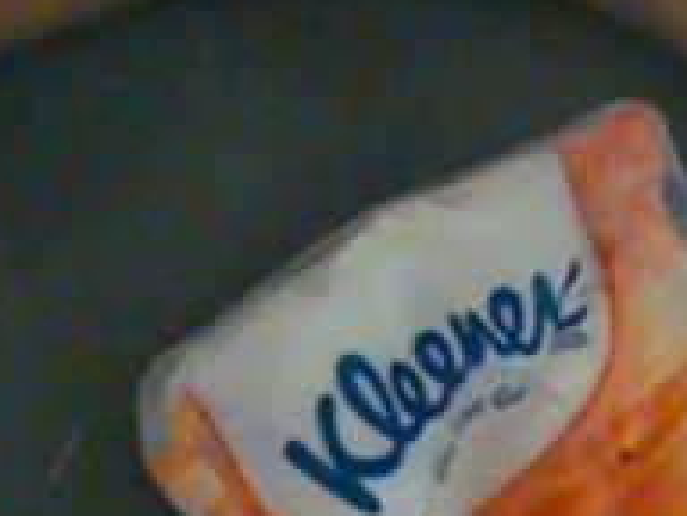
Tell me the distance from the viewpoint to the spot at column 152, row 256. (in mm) 107mm
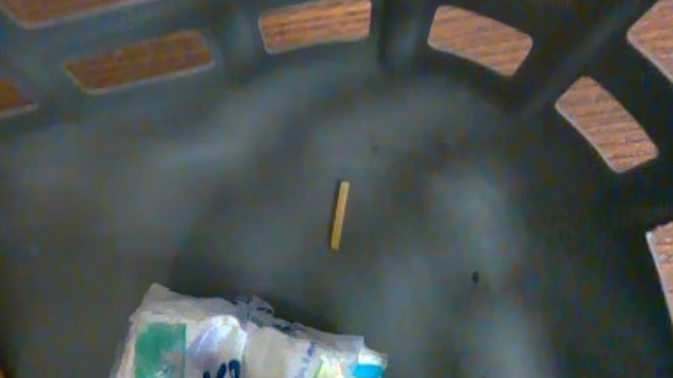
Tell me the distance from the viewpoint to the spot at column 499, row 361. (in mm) 114mm
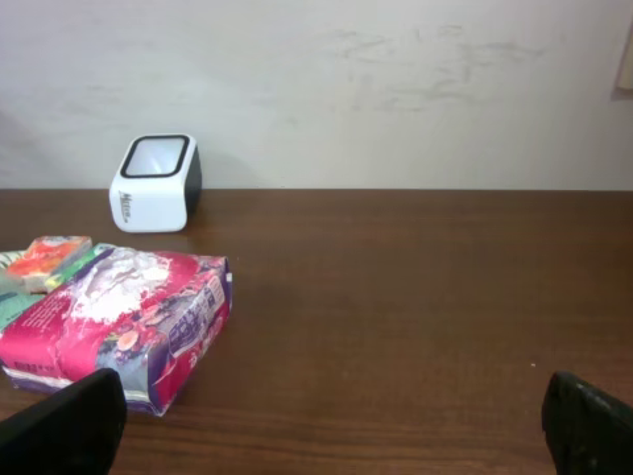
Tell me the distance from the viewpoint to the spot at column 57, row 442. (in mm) 75mm
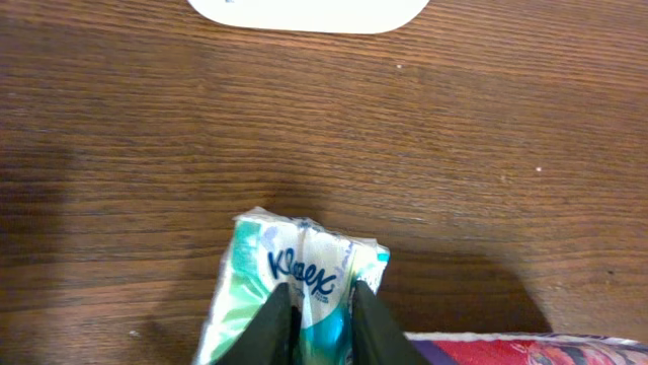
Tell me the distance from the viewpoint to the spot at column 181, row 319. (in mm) 122mm
